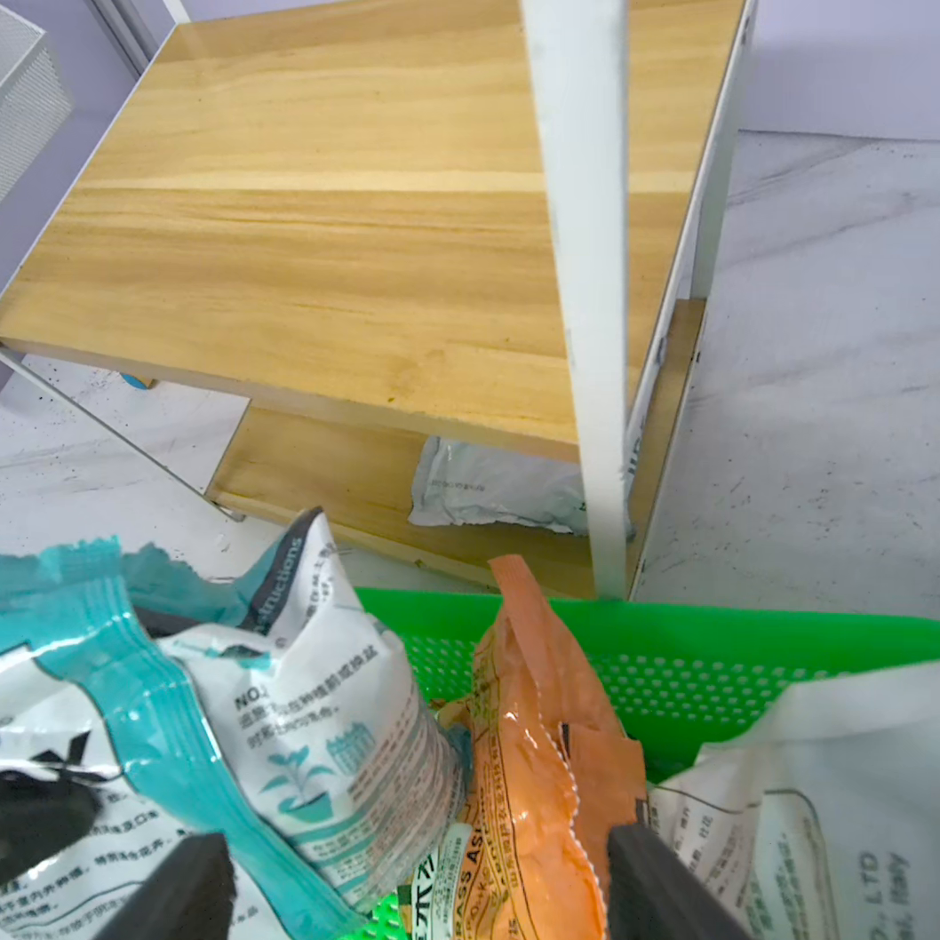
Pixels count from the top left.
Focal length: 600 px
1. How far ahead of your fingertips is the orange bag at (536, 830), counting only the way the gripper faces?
Approximately 59 mm.
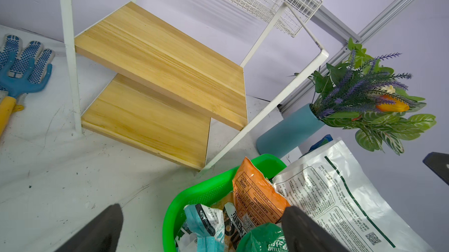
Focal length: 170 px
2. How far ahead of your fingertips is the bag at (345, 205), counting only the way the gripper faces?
Approximately 137 mm.
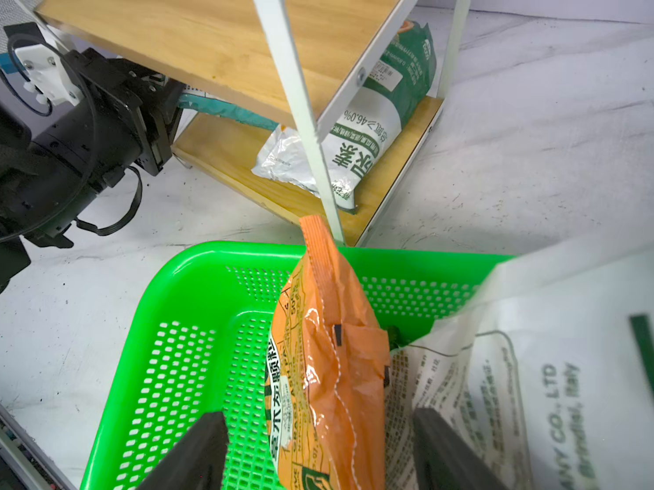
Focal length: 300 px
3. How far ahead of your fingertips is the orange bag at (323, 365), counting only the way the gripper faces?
Approximately 44 mm.
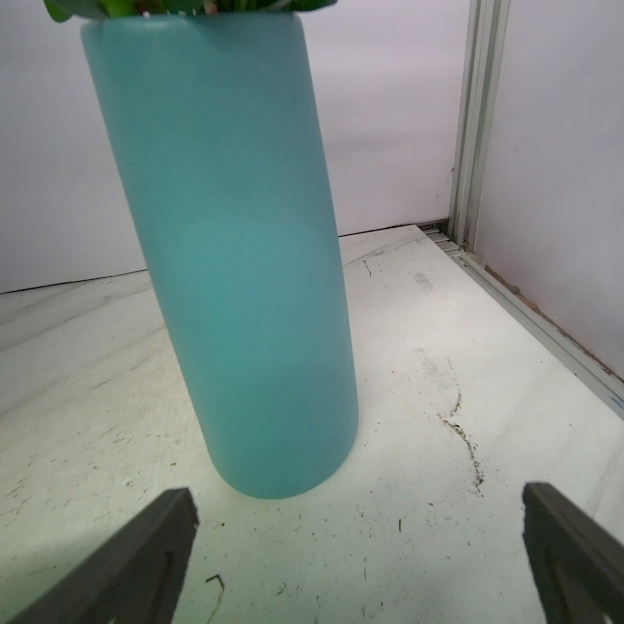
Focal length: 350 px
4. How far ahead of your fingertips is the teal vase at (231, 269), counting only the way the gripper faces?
Approximately 57 mm.
